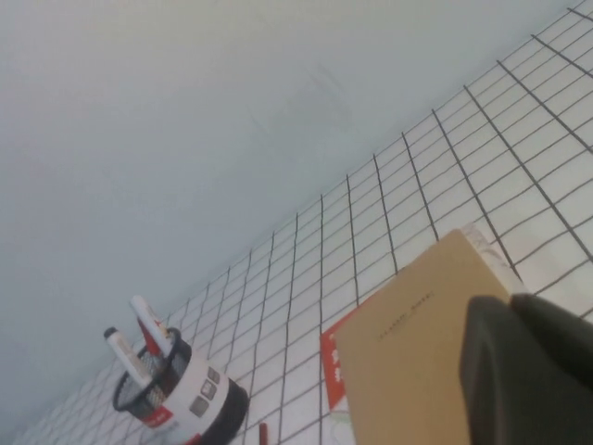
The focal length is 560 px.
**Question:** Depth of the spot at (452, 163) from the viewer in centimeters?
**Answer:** Approx. 60.7 centimeters

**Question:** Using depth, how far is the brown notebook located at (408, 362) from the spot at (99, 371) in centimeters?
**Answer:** Approx. 76.4 centimeters

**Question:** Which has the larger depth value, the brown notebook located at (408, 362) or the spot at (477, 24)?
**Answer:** The spot at (477, 24)

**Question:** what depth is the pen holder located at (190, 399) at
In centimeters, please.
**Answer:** Approx. 52.1 centimeters

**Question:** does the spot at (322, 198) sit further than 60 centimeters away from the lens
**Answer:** Yes

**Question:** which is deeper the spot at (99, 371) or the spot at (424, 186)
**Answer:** The spot at (99, 371)

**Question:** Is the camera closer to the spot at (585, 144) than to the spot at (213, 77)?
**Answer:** Yes

